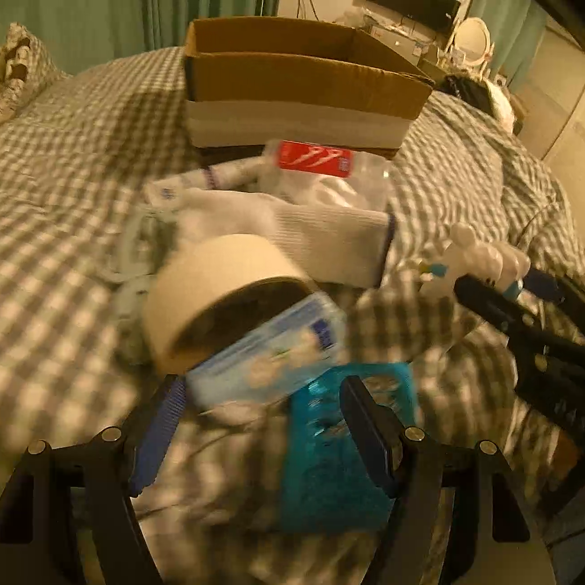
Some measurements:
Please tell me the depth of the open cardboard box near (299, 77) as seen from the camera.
Maybe 14.8 cm.
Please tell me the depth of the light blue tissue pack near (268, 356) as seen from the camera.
Maybe 11.5 cm.
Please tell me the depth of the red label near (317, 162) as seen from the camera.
Maybe 16.1 cm.
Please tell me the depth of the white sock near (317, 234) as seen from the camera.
Maybe 14.2 cm.
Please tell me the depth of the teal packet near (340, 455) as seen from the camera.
Maybe 11.5 cm.
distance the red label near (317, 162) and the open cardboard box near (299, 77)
7.5 cm or so.
